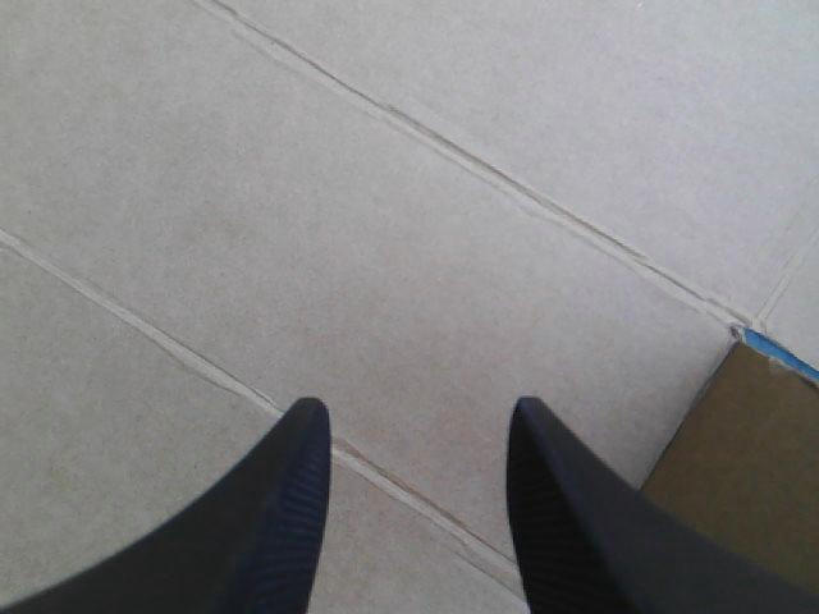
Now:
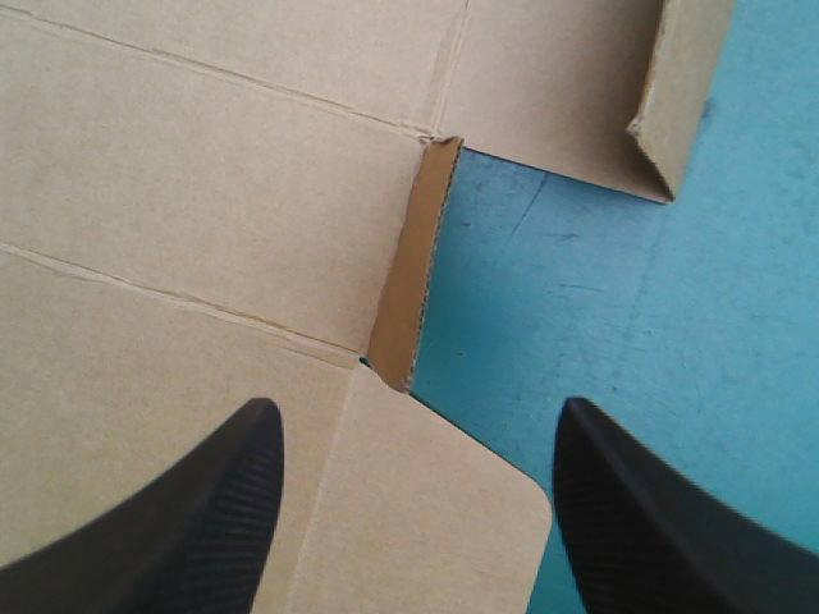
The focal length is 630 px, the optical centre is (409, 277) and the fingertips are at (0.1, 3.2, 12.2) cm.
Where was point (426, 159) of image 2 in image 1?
[731, 358]
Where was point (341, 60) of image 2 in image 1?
[647, 188]
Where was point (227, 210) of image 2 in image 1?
[429, 346]
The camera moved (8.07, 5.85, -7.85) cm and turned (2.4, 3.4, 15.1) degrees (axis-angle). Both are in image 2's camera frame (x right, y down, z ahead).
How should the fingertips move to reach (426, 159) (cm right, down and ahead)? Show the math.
Same point in image 1: (731, 358)
Lens distortion: small
Corrected for the turn = (731, 358) rotated by (-2.4, -3.4, -15.1) degrees = (700, 302)
Parallax in x = 700 - 426 = 274 px
Pixels from centre = 700 - 409 = 291 px
Depth = (focal length * move right - pixels from centre * move ahead) / parallax = (630 * 8.07 - 291 * (-7.85)) / 274 = (5084.1 - (-2284.35)) / 274 = 7368.45 / 274 = 26.9 cm
Right of the camera = (x - centre x) * depth / focal length = (426 - 409) * 26.9 / 630 = 0.7 cm
Down from the camera = (y - centre y) * depth / focal length = (159 - 277) * 26.9 / 630 = -5.0 cm
From the fingertips = (right, down, depth) - fingertips = (0.7, -5.0, 26.9) - (0.1, 3.2, 12.2) = (0.6, -8.2, 14.7) cm
Would the fingertips close on that exact spot? no
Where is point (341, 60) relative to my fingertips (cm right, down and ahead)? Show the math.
Same point in image 1: (647, 188)
Lens distortion: small
Corrected for the turn = (647, 188) rotated by (-2.4, -3.4, -15.1) degrees = (577, 163)
Parallax in x = 577 - 341 = 236 px
Pixels from centre = 577 - 409 = 168 px
Depth = (focal length * move right - pixels from centre * move ahead) / parallax = (630 * 8.07 - 168 * (-7.85)) / 236 = (5084.1 - (-1318.8)) / 236 = 6402.9 / 236 = 27.1 cm
Right of the camera = (x - centre x) * depth / focal length = (341 - 409) * 27.1 / 630 = -2.9 cm
Down from the camera = (y - centre y) * depth / focal length = (60 - 277) * 27.1 / 630 = -9.3 cm
From the fingertips = (right, down, depth) - fingertips = (-2.9, -9.3, 27.1) - (0.1, 3.2, 12.2) = (-3.0, -12.5, 14.9) cm
Would the fingertips close on that exact spot? no
